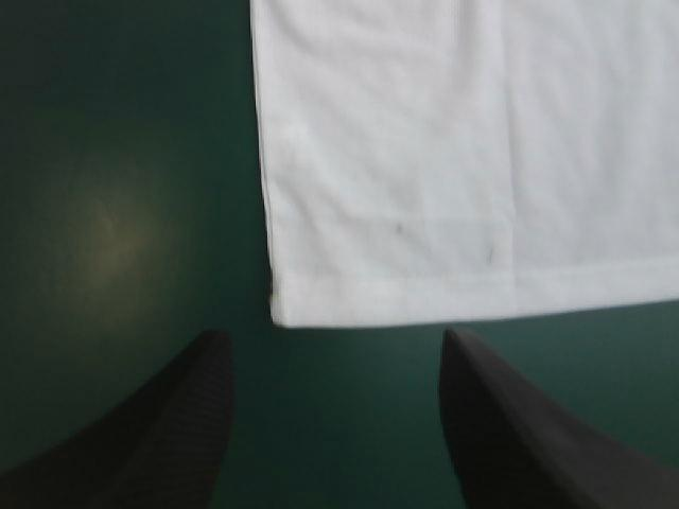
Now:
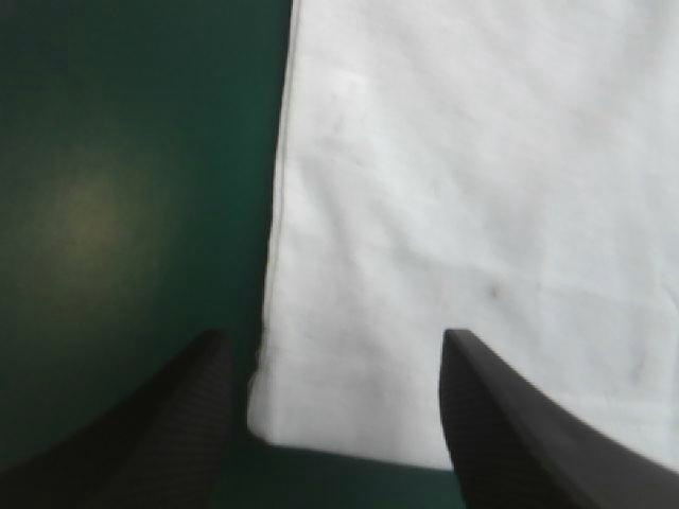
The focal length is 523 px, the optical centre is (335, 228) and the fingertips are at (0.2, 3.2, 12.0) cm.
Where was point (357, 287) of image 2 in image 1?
[320, 240]
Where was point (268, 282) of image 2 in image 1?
[269, 246]
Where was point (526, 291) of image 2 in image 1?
[417, 225]
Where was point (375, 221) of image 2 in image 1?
[323, 203]
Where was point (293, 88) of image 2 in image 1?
[264, 140]
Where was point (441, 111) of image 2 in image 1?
[351, 135]
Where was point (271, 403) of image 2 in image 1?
[282, 308]
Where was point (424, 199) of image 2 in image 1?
[350, 186]
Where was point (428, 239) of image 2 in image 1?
[356, 207]
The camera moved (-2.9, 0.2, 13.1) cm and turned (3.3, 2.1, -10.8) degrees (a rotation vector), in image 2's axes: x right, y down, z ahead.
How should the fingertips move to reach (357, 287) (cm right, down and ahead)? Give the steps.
Match in image 1: (320, 240)
Lens distortion: small
Corrected for the turn = (320, 240) rotated by (-3.3, -2.1, 10.8) degrees = (296, 265)
Parallax in x = 296 − 357 = -61 px
Pixels from centre = 296 − 335 = -39 px
Depth = (focal length × move right − pixels from centre × move ahead) / parallax = (523 × (-2.9) − (-39) × 13.1) / (-61) = (-1516.7 − (-510.9)) / (-61) = -1005.8 / (-61) = 16.5 cm
Right of the camera = (x − centre x) × depth / focal length = (357 − 335) × 16.5 / 523 = 0.7 cm
Down from the camera = (y − centre y) × depth / focal length = (287 − 228) × 16.5 / 523 = 1.9 cm
Offset = (right, down, depth) − fingertips = (0.7, 1.9, 16.5) − (0.2, 3.2, 12.0) = (0.5, -1.3, 4.5) cm
Between the fingers? no
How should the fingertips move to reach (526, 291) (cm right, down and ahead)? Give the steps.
Match in image 1: (417, 225)
Lens distortion: small
Corrected for the turn = (417, 225) rotated by (-3.3, -2.1, 10.8) degrees = (394, 269)
Parallax in x = 394 − 526 = -132 px
Pixels from centre = 394 − 335 = 59 px
Depth = (focal length × move right − pixels from centre × move ahead) / parallax = (523 × (-2.9) − 59 × 13.1) / (-132) = (-1516.7 − 772.9) / (-132) = -2289.6 / (-132) = 17.3 cm
Right of the camera = (x − centre x) × depth / focal length = (526 − 335) × 17.3 / 523 = 6.3 cm
Down from the camera = (y − centre y) × depth / focal length = (291 − 228) × 17.3 / 523 = 2.1 cm
Offset = (right, down, depth) − fingertips = (6.3, 2.1, 17.3) − (0.2, 3.2, 12.0) = (6.1, -1.1, 5.3) cm
Between the fingers? no
